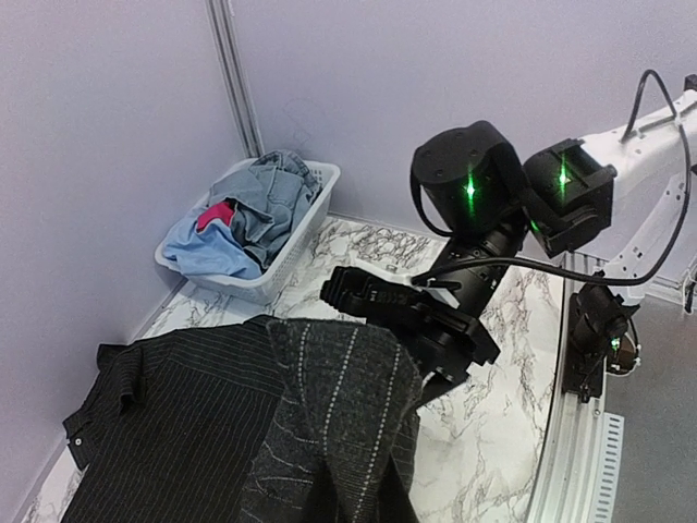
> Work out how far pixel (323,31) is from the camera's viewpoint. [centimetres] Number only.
56.0
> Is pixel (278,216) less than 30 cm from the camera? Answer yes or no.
no
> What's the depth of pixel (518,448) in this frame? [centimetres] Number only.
43.0
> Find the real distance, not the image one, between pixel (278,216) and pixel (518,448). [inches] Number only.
22.1
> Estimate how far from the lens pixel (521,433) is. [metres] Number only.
0.444
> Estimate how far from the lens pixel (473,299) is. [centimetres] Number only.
26.8
